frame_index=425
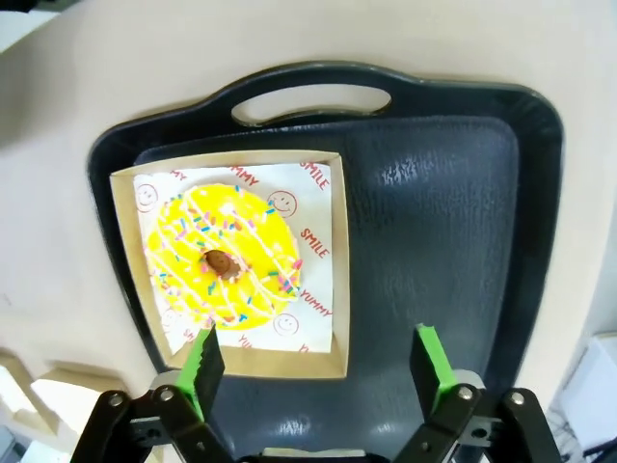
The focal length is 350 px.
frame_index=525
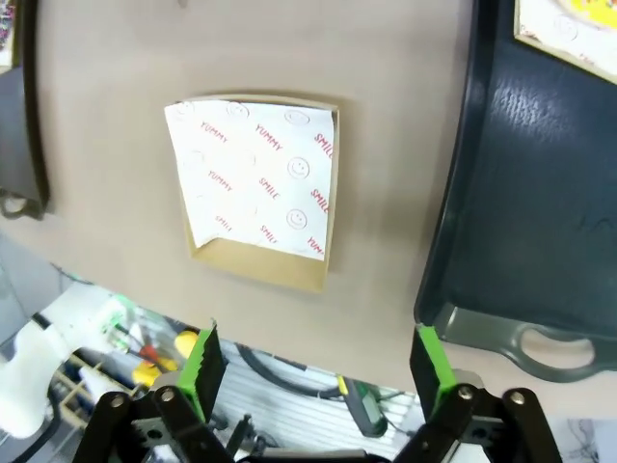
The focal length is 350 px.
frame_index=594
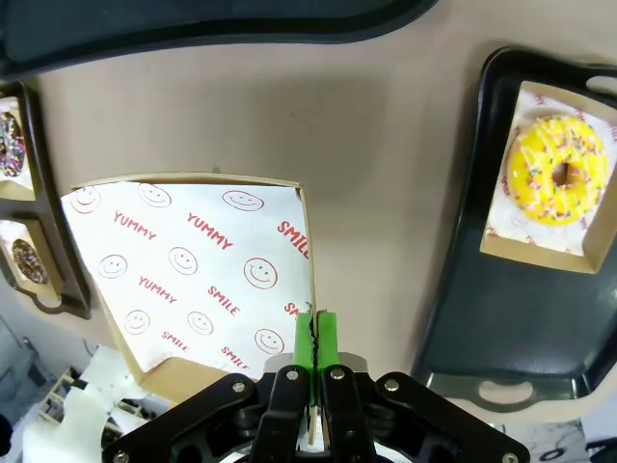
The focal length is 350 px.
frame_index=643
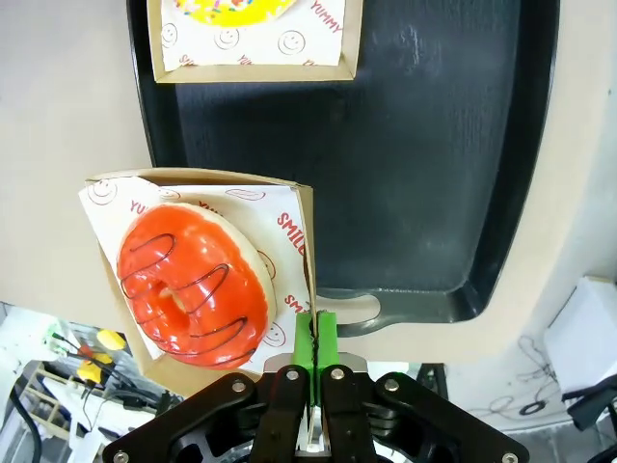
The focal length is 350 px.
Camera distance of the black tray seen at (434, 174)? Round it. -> 10 inches
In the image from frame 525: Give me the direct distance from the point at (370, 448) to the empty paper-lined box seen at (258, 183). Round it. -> 25 inches
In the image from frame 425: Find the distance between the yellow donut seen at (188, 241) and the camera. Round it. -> 7 inches
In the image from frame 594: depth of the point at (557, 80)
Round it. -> 8 inches
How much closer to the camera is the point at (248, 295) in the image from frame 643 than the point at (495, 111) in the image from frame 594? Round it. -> 3 inches
